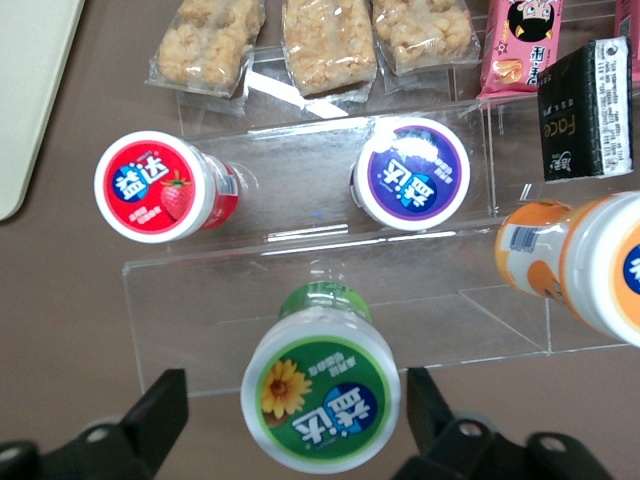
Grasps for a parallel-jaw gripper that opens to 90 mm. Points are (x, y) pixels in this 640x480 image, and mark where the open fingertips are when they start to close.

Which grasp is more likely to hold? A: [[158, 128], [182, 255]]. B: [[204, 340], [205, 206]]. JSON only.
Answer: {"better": "A", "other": "finger_hits_object"}

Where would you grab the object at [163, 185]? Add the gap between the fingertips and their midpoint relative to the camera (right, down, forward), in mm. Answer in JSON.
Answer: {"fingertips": [[167, 257], [182, 123]], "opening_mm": 75, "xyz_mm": [-83, -27, 214]}

